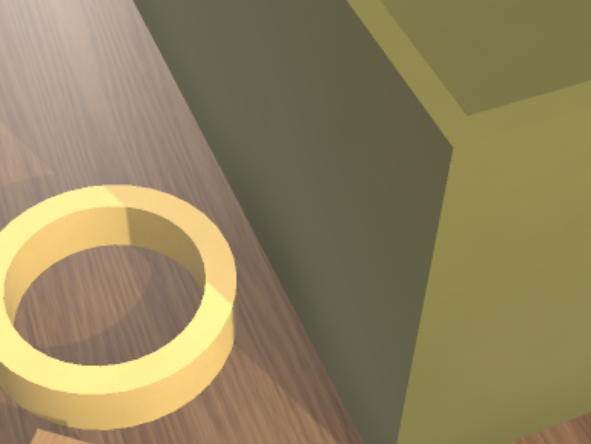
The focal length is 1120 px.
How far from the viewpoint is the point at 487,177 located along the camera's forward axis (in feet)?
0.920

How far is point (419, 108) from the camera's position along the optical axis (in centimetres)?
27.7

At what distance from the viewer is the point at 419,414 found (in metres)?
0.361

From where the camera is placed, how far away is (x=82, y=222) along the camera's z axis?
44.8cm

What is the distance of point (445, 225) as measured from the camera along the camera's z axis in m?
0.288

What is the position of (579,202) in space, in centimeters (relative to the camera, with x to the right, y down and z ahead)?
(7.7, -0.5, 30.7)

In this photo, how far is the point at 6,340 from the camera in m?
0.401

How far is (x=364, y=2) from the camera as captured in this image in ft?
0.988

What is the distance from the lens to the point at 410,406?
355mm

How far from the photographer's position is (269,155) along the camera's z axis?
41.5 cm
